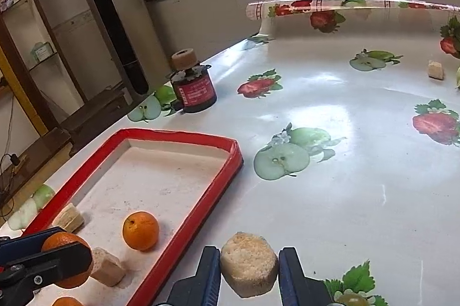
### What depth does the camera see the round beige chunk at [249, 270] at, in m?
0.116 metres, roughly.

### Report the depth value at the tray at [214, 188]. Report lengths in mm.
I'd estimate 261 millimetres.

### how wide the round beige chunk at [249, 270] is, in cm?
About 2.4 centimetres, judging by the image.

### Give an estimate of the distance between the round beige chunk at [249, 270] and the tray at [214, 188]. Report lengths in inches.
About 5.9 inches, straight-line.

